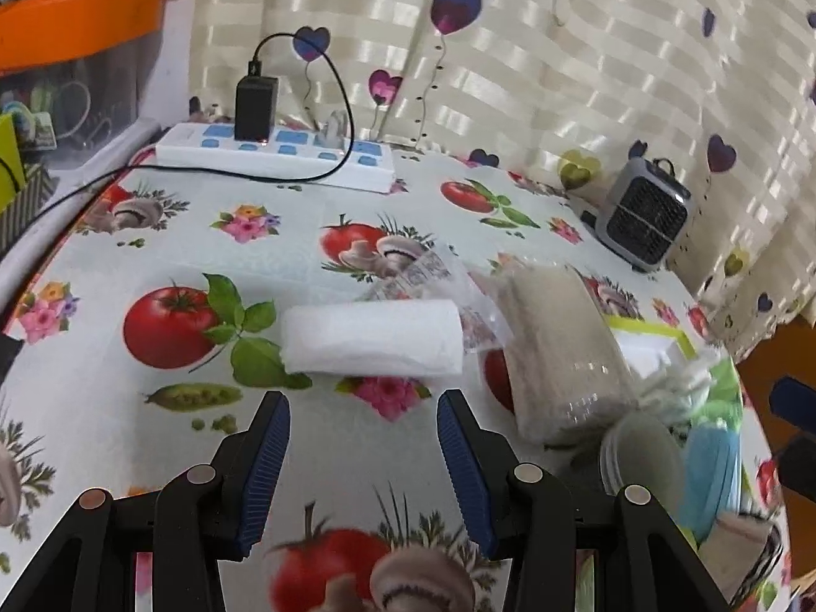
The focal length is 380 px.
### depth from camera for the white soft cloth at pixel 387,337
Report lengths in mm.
That's 205 millimeters.

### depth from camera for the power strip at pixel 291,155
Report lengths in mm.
That's 363 millimeters.

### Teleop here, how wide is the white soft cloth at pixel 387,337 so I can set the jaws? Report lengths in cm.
4 centimeters or so.

